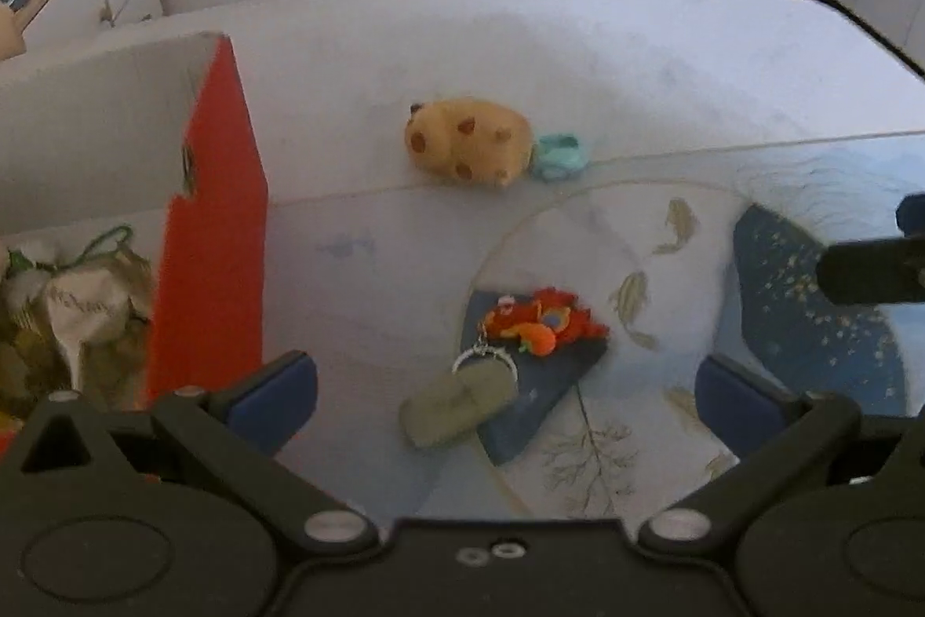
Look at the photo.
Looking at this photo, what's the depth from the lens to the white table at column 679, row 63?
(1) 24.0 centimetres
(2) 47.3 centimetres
(2) 47.3 centimetres
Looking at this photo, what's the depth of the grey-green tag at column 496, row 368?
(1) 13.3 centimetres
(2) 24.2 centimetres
(2) 24.2 centimetres
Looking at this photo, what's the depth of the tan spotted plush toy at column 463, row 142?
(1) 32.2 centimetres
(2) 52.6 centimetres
(1) 32.2 centimetres
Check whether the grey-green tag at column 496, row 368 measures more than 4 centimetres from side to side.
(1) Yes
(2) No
(2) No
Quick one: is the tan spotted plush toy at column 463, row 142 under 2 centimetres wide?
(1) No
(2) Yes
(1) No
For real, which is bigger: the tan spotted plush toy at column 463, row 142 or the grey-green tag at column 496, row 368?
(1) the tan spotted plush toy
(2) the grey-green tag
(1) the tan spotted plush toy
